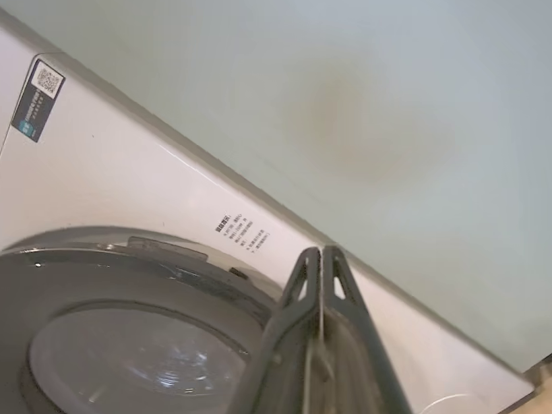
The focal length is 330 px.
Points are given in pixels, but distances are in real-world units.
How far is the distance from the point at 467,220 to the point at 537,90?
12.7 cm

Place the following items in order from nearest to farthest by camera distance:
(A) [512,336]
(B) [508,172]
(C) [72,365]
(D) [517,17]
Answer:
(D) [517,17]
(B) [508,172]
(A) [512,336]
(C) [72,365]

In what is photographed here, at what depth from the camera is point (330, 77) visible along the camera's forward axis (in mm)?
250

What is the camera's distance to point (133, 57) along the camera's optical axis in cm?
25.1

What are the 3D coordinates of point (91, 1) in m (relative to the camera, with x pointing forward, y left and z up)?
(0.237, 0.126, 0.141)

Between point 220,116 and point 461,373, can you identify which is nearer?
point 220,116

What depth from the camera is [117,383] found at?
45.0 cm

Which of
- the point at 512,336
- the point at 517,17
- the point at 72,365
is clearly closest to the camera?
the point at 517,17

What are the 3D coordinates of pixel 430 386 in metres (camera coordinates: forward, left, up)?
(0.397, -0.203, -0.239)

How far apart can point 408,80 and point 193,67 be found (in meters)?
0.165

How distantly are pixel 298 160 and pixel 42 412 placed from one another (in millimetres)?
489

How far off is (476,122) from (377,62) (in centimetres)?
10.1

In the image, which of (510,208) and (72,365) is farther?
(72,365)

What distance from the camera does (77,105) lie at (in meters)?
0.270

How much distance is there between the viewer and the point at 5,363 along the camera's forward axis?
1.385ft

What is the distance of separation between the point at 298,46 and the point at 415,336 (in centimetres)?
33.0

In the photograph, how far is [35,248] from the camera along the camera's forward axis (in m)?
0.304

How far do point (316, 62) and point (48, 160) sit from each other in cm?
23.3

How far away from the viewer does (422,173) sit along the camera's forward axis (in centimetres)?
27.6

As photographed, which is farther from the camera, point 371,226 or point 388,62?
point 371,226

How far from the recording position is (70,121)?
0.907 ft

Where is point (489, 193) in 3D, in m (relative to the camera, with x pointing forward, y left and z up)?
(0.280, -0.200, 0.013)

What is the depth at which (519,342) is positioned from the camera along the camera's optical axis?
1.180ft
